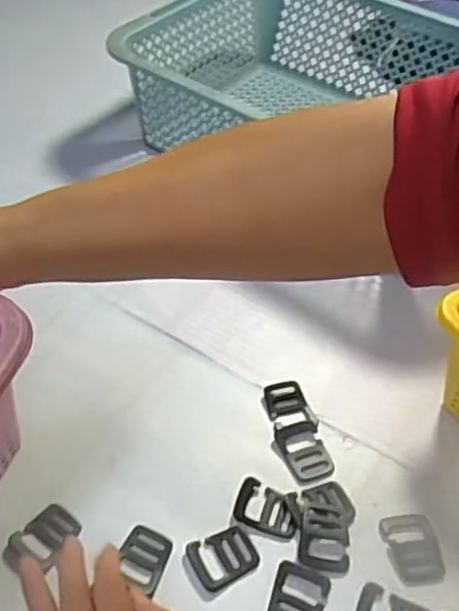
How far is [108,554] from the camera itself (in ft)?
1.289

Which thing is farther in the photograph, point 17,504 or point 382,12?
point 382,12

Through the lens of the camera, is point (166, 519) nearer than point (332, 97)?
Yes

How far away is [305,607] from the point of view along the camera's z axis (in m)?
0.424

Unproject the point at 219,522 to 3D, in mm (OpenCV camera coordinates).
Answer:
(-8, 149, 459)

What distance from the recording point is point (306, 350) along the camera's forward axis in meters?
0.568

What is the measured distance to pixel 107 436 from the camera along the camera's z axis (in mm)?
489

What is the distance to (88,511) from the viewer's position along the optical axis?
0.452 m

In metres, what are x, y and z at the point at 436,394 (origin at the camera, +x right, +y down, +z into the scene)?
(0.160, 0.070, 0.541)

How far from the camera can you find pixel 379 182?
0.905 ft

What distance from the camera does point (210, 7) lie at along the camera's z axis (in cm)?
74.8

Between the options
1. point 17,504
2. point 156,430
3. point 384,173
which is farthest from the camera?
point 156,430

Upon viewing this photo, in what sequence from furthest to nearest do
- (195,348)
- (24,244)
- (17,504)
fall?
(195,348)
(17,504)
(24,244)

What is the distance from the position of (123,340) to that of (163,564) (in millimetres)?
185

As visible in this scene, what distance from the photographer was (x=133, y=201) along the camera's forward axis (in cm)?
30.8

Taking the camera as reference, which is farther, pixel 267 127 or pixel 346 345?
pixel 346 345

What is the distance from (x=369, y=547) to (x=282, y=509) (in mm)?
60

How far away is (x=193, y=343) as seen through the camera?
21.92 inches

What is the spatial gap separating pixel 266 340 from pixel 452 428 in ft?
0.514

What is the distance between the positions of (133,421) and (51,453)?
6.5cm

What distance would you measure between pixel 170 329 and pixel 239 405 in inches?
3.53

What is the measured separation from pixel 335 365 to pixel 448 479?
12.0 cm

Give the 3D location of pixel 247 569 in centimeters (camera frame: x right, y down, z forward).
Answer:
(1.1, 17.1, 43.6)
